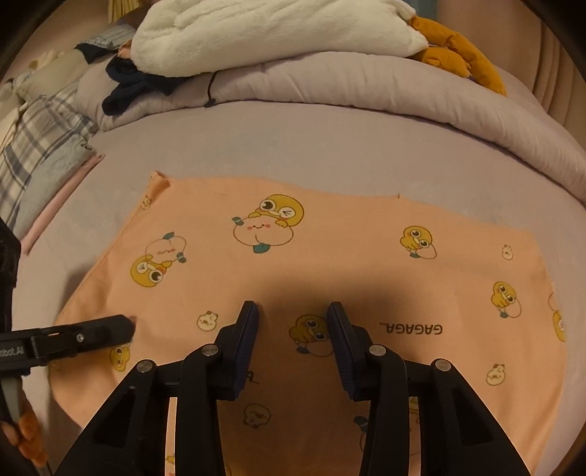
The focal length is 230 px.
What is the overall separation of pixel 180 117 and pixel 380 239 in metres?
0.401

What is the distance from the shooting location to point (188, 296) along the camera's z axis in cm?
12.3

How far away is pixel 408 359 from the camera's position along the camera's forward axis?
0.303 feet

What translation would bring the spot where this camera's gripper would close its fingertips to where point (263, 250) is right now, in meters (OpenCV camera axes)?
(-0.019, -0.037, 0.007)

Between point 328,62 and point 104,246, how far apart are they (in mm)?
366

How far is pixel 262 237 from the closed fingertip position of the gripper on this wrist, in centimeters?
5.1

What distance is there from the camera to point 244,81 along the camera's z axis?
0.921ft

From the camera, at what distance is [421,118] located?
23.8cm

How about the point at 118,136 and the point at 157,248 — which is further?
the point at 118,136

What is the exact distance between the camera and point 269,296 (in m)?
0.121

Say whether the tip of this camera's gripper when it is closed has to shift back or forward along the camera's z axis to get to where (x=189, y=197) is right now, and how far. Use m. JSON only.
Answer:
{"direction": "forward", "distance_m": 0.039}

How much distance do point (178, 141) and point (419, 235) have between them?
317mm

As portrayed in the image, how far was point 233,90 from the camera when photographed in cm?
29.9

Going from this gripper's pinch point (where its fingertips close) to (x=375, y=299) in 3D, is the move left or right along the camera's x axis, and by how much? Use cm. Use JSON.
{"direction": "right", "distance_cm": 4.3}

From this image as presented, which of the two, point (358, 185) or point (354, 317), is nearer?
point (354, 317)

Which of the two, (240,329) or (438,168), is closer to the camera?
(240,329)

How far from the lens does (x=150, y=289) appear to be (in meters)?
0.126

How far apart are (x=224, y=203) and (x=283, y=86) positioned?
0.777ft

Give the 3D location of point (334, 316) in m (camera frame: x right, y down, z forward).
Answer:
(0.020, 0.031, 0.103)

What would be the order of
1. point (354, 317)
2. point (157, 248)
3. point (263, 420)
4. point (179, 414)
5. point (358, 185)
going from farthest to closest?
1. point (358, 185)
2. point (157, 248)
3. point (354, 317)
4. point (263, 420)
5. point (179, 414)

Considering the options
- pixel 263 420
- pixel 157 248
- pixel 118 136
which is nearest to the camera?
pixel 263 420

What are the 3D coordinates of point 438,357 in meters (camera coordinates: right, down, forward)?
(0.074, 0.054, 0.088)

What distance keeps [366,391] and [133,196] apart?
0.920 ft

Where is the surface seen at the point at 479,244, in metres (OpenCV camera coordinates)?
(0.128, -0.005, 0.115)

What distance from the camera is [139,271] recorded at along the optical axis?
0.440ft

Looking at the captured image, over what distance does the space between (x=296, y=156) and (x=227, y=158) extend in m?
0.074

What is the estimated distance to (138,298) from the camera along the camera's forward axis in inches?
4.84
